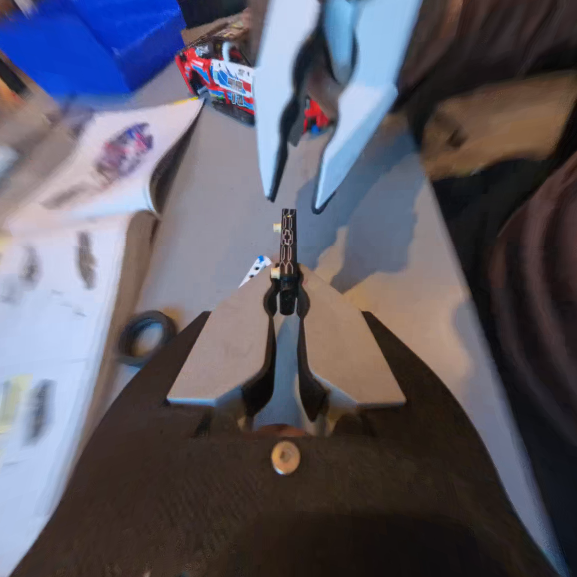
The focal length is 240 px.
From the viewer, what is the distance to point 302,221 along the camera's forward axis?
22.5 cm

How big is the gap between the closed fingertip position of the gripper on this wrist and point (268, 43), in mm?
113

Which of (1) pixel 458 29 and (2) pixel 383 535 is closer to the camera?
(2) pixel 383 535

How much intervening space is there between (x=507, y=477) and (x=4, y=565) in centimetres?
27.1

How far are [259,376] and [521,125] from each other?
174.5 cm

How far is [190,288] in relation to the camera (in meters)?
0.211

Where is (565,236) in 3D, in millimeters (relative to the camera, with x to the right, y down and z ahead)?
(195, -37, 171)

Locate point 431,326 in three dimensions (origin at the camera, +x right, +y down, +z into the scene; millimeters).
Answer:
(96, 25, 162)

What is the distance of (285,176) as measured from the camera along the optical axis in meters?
0.259

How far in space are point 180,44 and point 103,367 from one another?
25.77 inches

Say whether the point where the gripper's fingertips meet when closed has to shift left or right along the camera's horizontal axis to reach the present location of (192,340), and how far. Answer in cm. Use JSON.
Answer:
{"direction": "left", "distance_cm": 3.2}

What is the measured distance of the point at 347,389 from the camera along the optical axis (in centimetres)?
6.7

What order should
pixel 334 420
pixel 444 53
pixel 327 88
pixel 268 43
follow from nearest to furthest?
pixel 334 420 < pixel 268 43 < pixel 327 88 < pixel 444 53

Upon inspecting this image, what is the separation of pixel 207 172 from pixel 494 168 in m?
0.353

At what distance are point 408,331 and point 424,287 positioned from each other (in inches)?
1.47

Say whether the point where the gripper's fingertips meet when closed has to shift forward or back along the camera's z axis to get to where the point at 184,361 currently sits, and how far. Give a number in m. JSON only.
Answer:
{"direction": "back", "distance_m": 0.078}

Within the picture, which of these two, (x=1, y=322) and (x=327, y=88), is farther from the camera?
(x=1, y=322)

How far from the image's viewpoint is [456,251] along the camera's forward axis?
281 millimetres

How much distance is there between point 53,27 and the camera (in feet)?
1.247

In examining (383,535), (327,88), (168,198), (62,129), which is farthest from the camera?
(62,129)

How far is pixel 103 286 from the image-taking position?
197 millimetres

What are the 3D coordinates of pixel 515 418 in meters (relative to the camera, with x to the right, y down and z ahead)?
(0.192, 0.110, 0.205)

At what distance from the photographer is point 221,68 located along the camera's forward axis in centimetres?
31.3

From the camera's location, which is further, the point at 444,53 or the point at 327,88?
the point at 444,53

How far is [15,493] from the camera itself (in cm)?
14.4

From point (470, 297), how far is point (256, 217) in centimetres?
24.1

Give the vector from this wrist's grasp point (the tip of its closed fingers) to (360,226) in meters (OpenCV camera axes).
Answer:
(0.063, -0.039, 0.058)
